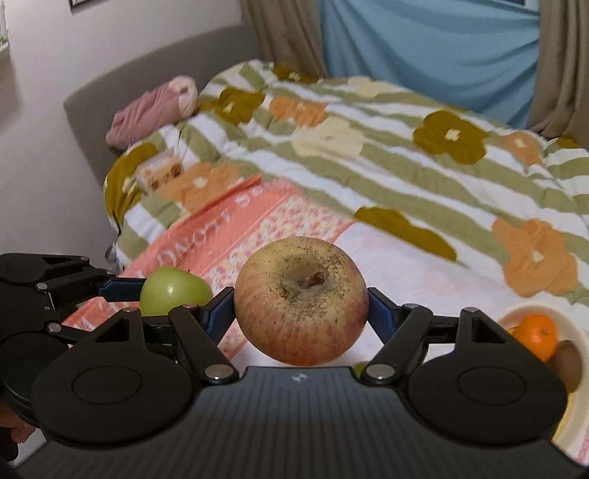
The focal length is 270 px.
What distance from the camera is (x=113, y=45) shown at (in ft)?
2.476

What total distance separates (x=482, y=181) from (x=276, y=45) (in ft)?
4.280

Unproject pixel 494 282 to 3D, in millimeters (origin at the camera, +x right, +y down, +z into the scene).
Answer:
(266, 75, 298)

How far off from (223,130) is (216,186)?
0.262 m

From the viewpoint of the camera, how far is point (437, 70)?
3.492ft

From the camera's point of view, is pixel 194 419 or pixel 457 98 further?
pixel 457 98

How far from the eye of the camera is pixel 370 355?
0.249 metres

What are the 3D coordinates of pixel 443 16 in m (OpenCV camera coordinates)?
(0.673, -0.984, 0.853)

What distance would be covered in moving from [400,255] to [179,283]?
26.2cm

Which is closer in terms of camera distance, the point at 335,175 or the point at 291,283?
the point at 291,283

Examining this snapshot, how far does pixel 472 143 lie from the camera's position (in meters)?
0.689

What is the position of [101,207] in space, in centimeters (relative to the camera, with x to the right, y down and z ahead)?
(-88.5, -9.2, 100.1)

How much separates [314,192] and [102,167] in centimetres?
91.1

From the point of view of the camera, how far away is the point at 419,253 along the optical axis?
1.095 feet

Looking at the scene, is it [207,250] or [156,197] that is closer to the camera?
[207,250]

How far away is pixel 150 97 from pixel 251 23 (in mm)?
833

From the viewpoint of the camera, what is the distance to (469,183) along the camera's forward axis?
0.635 meters

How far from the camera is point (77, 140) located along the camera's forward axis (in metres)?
0.789

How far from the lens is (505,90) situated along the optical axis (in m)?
0.897

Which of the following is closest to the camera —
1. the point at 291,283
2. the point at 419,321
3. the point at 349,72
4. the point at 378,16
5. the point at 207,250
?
the point at 419,321

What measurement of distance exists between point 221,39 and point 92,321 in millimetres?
1405

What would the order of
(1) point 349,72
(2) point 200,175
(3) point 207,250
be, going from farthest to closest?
1. (1) point 349,72
2. (2) point 200,175
3. (3) point 207,250

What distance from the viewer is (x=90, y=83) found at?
0.733 metres
